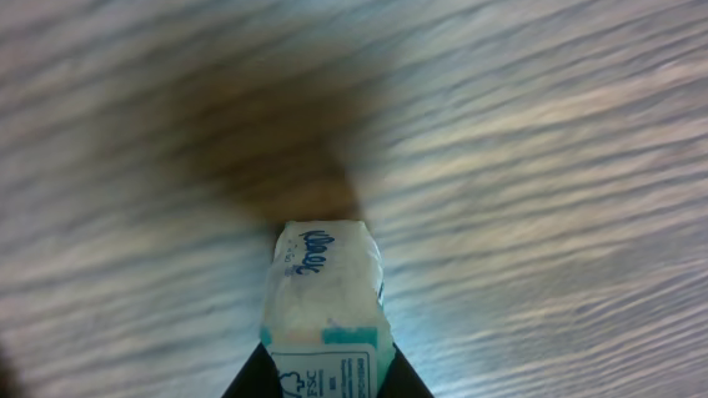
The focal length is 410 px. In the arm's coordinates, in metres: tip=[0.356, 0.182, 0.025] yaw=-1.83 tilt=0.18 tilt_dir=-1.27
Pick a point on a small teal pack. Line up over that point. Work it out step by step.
Small teal pack: at (326, 336)
Going straight down, the gripper lands at: (340, 350)
Error right in the picture ~ -0.006 m
Error up in the picture ~ 0.018 m
Picture right, in the arm's axes = (cos(yaw), sin(yaw)) = (cos(-1.83), sin(-1.83)) = (-0.256, -0.967)
Picture up, in the arm's axes = (-sin(yaw), cos(yaw)) = (0.967, -0.256)
Move = error right * picture right + error up * picture up = -0.006 * (-0.256, -0.967) + 0.018 * (0.967, -0.256) = (0.019, 0.001) m
Target = tip + move = (0.356, 0.182) + (0.019, 0.001) = (0.375, 0.183) m
Length of the move = sqrt(0.019**2 + 0.001**2) = 0.019 m
Lined up before moving (within 0.02 m)? 0.019 < 0.02, so yes
